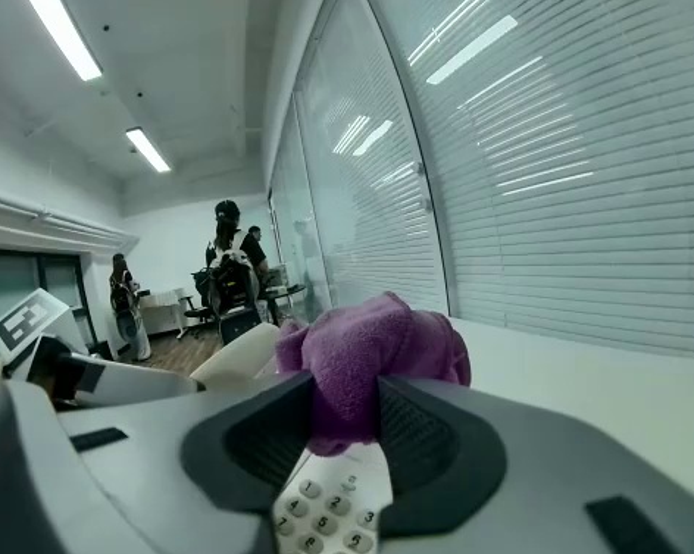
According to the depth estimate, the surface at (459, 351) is 0.12 m from the camera.
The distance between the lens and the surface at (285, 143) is 2.05 m.
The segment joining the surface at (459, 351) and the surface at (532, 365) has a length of 0.33 m.
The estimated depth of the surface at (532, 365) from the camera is 0.30 m.
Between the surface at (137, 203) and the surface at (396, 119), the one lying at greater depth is the surface at (137, 203).
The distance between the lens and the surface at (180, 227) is 3.70 m.
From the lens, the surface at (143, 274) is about 3.44 m away.
